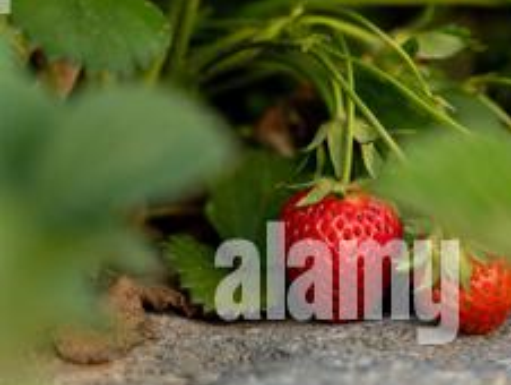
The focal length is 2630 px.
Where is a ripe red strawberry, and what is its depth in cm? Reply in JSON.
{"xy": [344, 229], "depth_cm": 69.1}
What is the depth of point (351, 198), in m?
0.693
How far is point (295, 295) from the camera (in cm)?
70.8
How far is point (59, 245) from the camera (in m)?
0.462
